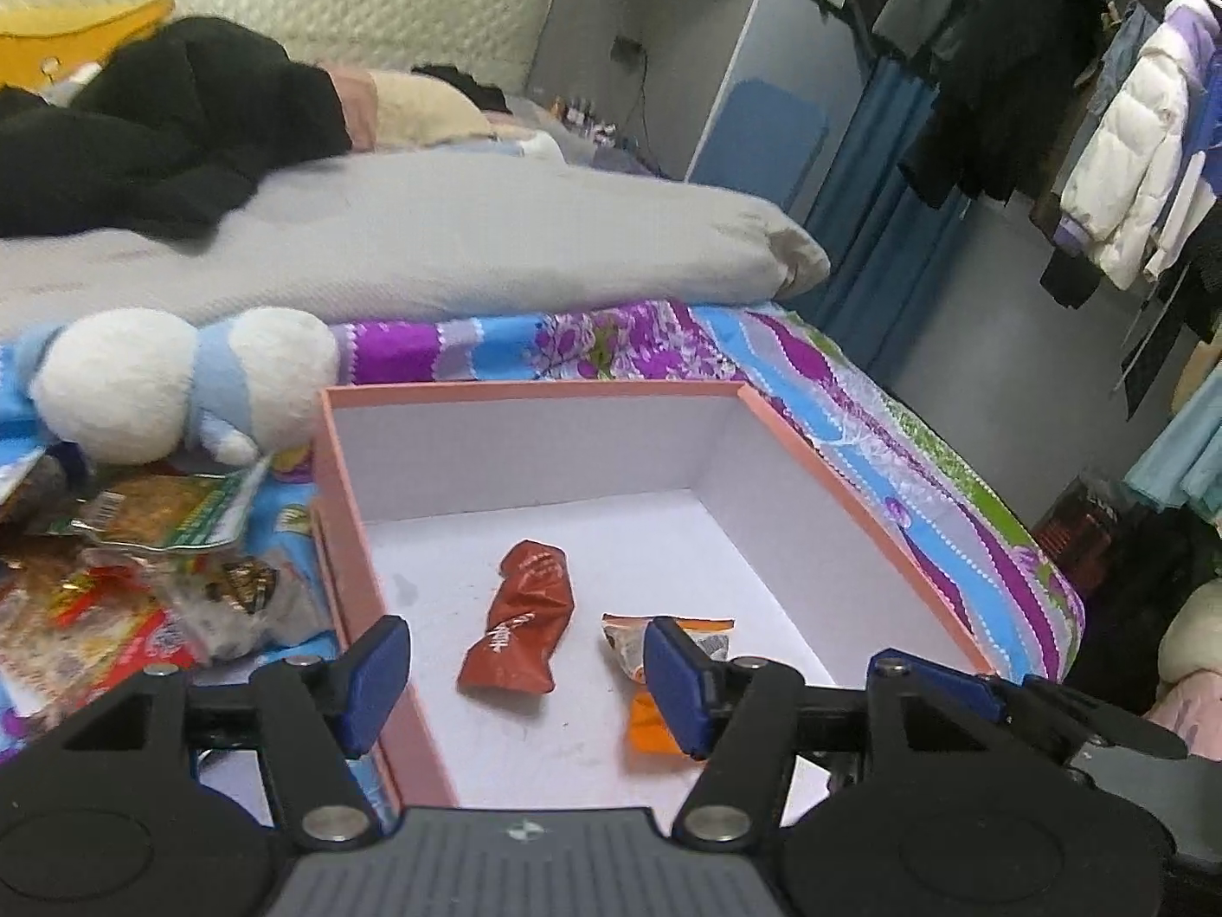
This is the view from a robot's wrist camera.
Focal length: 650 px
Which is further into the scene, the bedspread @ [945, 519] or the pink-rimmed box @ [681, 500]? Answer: It's the bedspread.
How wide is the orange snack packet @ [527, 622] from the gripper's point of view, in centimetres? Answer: 4.9 centimetres wide.
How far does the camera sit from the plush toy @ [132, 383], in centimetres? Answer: That's 35.3 centimetres.
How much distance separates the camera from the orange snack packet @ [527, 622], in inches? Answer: Depth: 15.4 inches.
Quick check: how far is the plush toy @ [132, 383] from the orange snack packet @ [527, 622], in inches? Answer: The distance is about 11.5 inches.
